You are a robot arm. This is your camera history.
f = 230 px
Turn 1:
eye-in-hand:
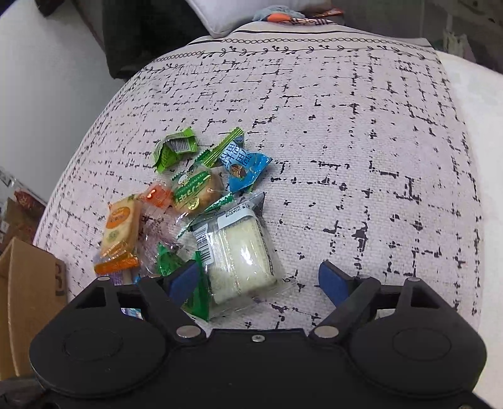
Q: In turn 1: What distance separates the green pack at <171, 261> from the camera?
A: 16.8 cm, roughly.
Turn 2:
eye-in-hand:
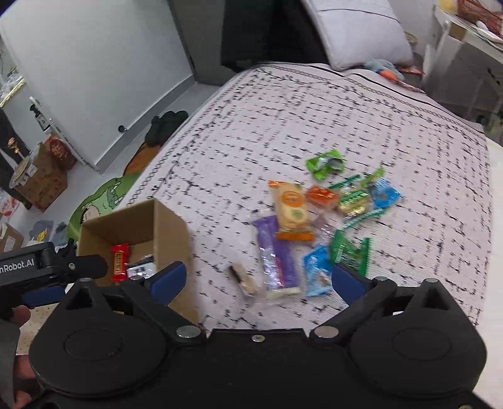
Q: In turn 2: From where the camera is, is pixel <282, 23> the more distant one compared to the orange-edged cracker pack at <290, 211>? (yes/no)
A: Yes.
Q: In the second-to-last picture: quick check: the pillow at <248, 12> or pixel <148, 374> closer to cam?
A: Going with pixel <148, 374>.
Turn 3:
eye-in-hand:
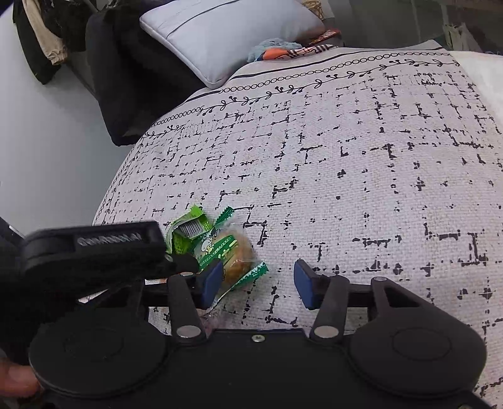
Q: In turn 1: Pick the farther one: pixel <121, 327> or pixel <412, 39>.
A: Looks like pixel <412, 39>.
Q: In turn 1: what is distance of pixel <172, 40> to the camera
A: I'd estimate 40.1 cm.
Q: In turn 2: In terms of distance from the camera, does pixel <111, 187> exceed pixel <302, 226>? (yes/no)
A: Yes.
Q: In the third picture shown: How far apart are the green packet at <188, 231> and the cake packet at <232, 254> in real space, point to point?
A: Roughly 6.3 cm in a straight line.
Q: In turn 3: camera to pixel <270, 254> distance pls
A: 17.8 cm.
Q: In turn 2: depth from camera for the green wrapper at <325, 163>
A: Close to 33.5 cm.
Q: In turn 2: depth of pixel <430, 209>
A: Estimated at 28.0 cm.
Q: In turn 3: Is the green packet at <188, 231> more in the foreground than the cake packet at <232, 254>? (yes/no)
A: No.
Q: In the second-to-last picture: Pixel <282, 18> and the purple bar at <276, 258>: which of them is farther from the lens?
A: Looks like pixel <282, 18>.
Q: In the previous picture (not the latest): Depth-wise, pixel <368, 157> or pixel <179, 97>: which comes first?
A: Pixel <368, 157>.
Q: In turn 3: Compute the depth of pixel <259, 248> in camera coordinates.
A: 18.6 cm or so.
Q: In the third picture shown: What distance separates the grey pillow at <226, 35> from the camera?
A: Roughly 36.2 cm from the viewpoint.
